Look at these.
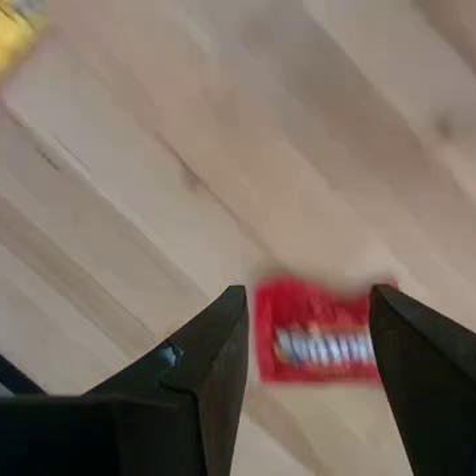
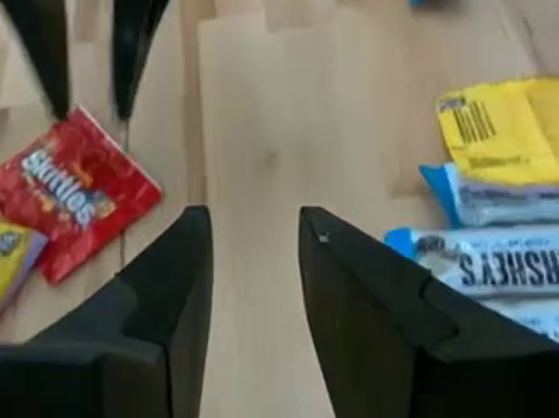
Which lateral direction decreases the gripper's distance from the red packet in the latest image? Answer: left
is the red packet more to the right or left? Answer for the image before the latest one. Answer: right
